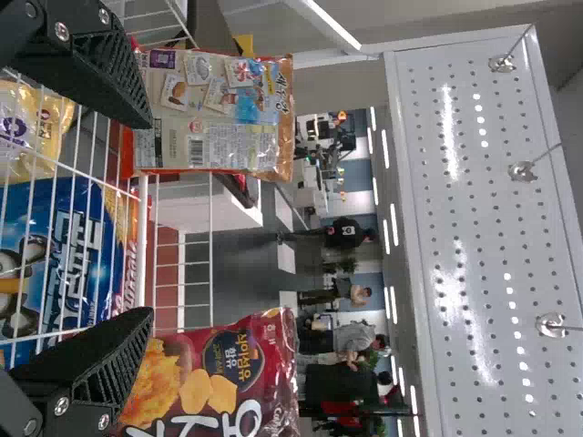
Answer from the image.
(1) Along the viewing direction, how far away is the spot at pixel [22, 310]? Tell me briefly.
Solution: About 39.5cm from the camera.
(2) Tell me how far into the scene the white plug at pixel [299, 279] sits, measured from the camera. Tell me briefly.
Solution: I don't see a white plug.
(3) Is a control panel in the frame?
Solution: no
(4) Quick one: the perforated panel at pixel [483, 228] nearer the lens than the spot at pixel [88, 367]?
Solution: no
